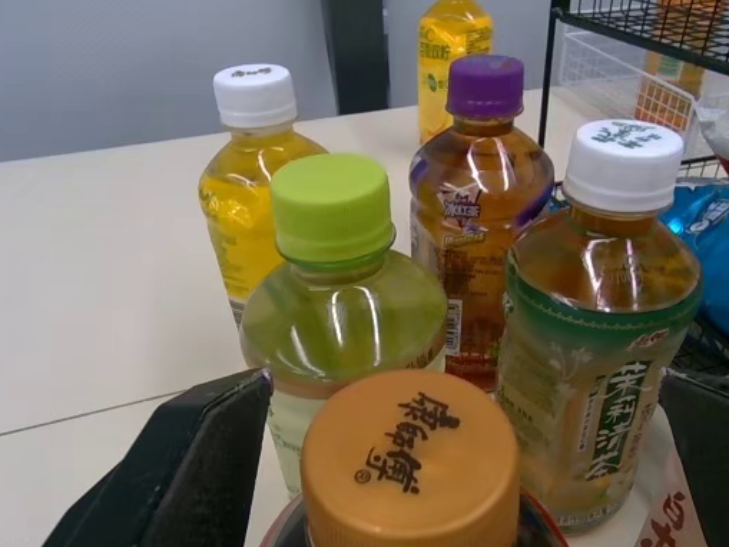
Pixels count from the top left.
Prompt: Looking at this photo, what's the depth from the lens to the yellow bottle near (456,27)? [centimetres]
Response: 44.3 centimeters

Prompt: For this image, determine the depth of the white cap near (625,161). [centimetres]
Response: 14.7 centimeters

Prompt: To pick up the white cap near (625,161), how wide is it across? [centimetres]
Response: 2.9 centimeters

